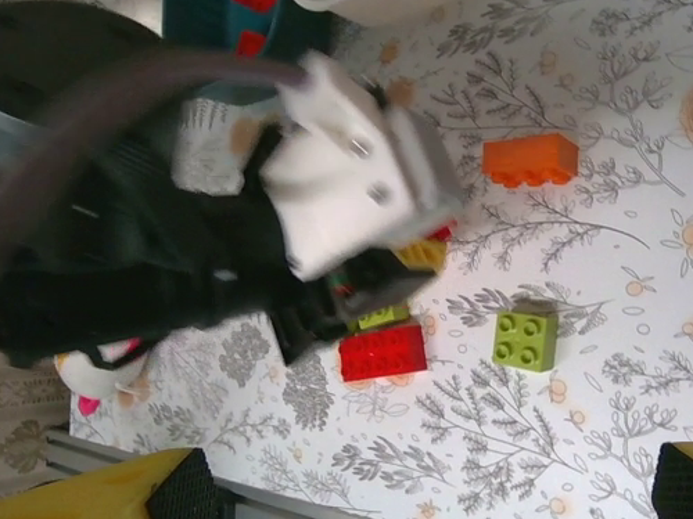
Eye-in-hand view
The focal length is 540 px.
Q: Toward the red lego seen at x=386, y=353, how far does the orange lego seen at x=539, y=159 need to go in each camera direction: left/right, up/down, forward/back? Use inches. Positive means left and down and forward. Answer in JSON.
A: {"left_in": 3.6, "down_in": 4.7, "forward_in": 2.8}
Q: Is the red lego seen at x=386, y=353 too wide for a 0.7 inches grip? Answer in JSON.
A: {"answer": true}
